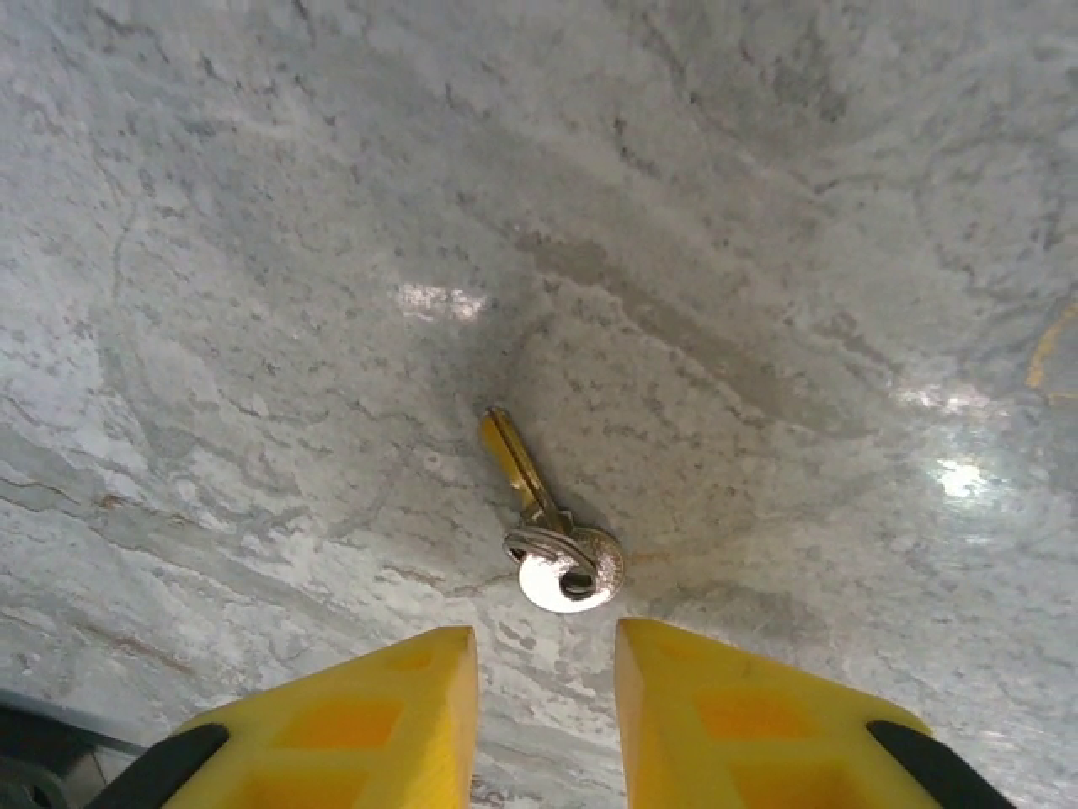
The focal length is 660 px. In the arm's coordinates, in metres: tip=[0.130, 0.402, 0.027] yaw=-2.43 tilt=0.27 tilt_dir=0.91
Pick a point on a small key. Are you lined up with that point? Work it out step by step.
Small key: at (556, 536)
Spot straight below the gripper: (561, 614)
Gap right in the image: about 0.000 m
Gap up in the image: about 0.015 m
Image right, in the arm's axes = (cos(yaw), sin(yaw)) = (cos(-2.43), sin(-2.43)) = (-0.757, -0.653)
Image up, in the arm's axes = (-sin(yaw), cos(yaw)) = (0.653, -0.757)
Move = gap right * image right + gap up * image up = 0.000 * (-0.757, -0.653) + 0.015 * (0.653, -0.757) = (0.010, -0.011) m
Target = tip + move = (0.130, 0.402) + (0.010, -0.011) = (0.140, 0.391) m
Length of the move = sqrt(0.010^2 + (-0.011)^2) = 0.015 m
Lined up (within 0.02 m)? 0.015 < 0.02, so yes
